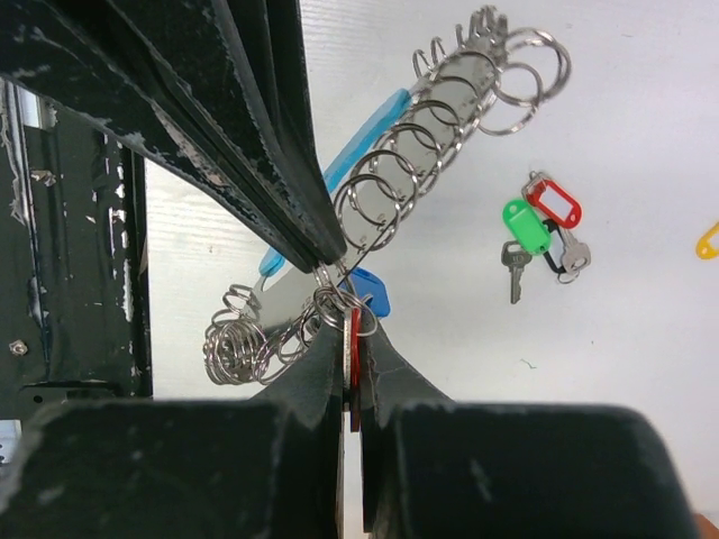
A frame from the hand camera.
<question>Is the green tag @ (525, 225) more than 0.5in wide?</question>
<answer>yes</answer>
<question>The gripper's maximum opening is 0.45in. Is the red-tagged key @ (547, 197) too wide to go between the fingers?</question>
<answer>yes</answer>
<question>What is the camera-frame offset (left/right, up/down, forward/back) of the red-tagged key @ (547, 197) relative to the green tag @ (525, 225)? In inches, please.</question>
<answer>right: 0.6in, up: 0.8in, back: 0.2in</answer>
